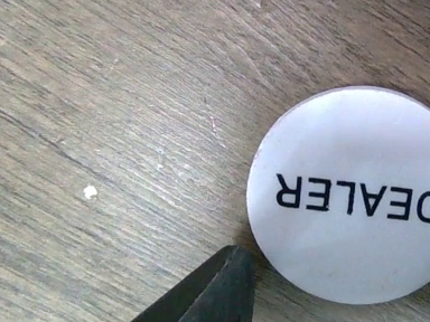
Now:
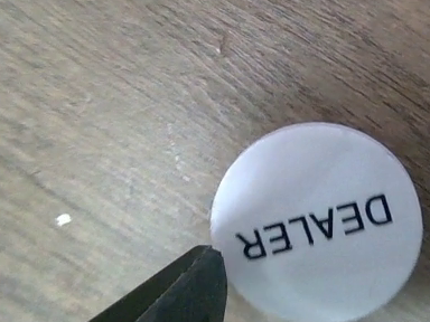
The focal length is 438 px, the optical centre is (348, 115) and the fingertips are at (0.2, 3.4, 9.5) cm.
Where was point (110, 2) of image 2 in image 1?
out of view
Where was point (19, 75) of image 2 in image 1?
[40, 34]
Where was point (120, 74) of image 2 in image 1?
[151, 32]
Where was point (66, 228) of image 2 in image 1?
[93, 201]
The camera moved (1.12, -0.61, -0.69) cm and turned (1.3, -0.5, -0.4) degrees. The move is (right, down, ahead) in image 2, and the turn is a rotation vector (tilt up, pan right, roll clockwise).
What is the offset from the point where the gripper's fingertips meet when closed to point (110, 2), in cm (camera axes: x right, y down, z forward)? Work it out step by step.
Match in image 1: out of view, so can't triangulate
Depth ≈ 9.3 cm
Right of the camera = (x - centre x) × depth / focal length = (110 - 348) × 9.3 / 438 = -5.1 cm
Down from the camera = (y - centre y) × depth / focal length = (2 - 115) × 9.3 / 438 = -2.4 cm
From the fingertips = (right, down, depth) - fingertips = (-5.1, -2.4, 9.3) - (0.2, 3.4, 9.5) = (-5.3, -5.8, -0.2) cm
Is that point where the fingertips would close? no
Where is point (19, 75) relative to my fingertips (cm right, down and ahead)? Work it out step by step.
Match in image 1: (40, 34)
Lens distortion: small
Without the rotation = (40, 34) rotated by (-1.3, 0.5, 0.4) degrees = (47, 43)
Parallax in y = 43 - 75 = -32 px
Pixels from centre = 43 - 115 = -72 px
Depth = (focal length × move down - pixels from centre × move ahead) / parallax = (438 × (-0.61) - (-72) × (-0.69)) / (-32) = (-267.18 - 49.68) / (-32) = -316.86 / (-32) = 9.9 cm
Right of the camera = (x - centre x) × depth / focal length = (19 - 348) × 9.9 / 438 = -7.4 cm
Down from the camera = (y - centre y) × depth / focal length = (75 - 115) × 9.9 / 438 = -0.9 cm
From the fingertips = (right, down, depth) - fingertips = (-7.4, -0.9, 9.9) - (0.2, 3.4, 9.5) = (-7.6, -4.3, 0.4) cm
Is that point where the fingertips would close? no
